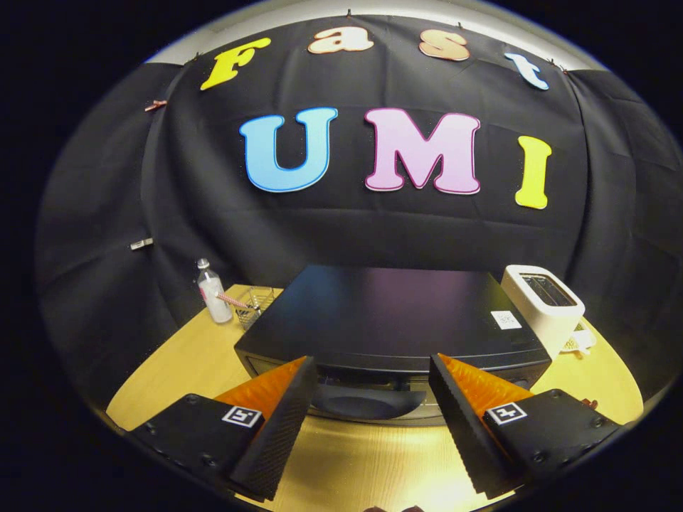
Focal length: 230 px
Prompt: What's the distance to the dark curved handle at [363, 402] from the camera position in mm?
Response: 150 millimetres

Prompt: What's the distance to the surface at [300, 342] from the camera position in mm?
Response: 201 millimetres

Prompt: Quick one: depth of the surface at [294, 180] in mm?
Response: 676 millimetres

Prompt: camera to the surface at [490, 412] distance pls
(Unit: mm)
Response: 54 millimetres

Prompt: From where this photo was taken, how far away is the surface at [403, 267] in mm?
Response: 727 millimetres

